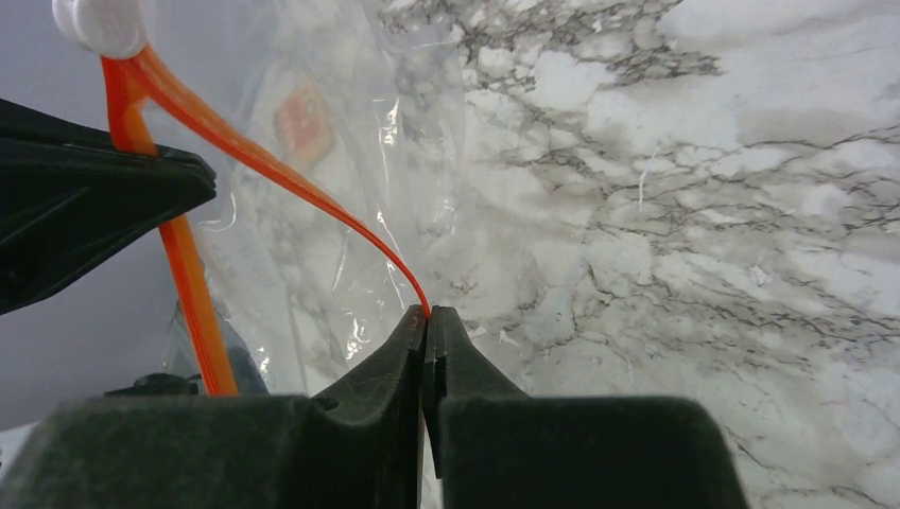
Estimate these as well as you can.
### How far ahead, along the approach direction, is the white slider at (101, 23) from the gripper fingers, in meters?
0.051 meters

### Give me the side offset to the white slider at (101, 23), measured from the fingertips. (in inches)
left 3.6 inches

